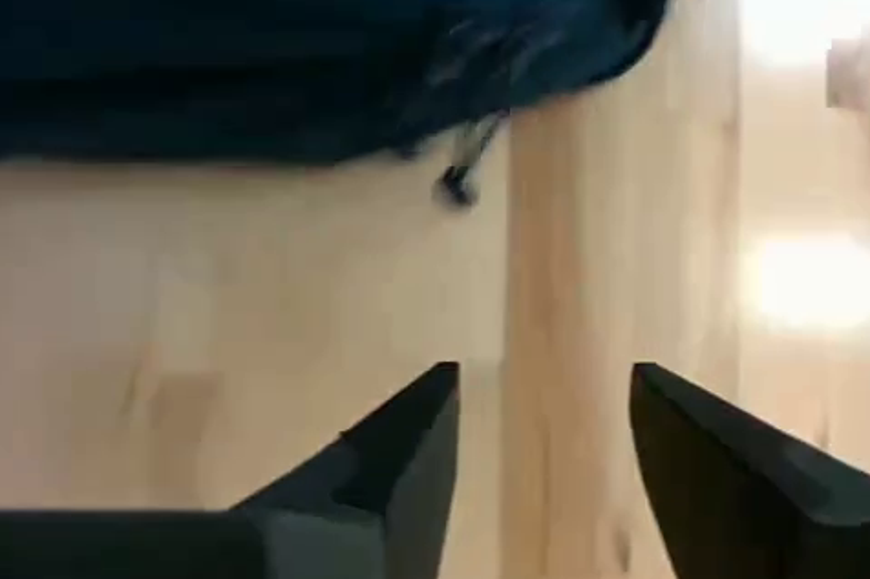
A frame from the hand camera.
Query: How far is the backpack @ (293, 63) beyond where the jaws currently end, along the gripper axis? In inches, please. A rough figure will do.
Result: 3 in
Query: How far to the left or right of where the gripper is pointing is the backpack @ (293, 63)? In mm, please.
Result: left by 67 mm
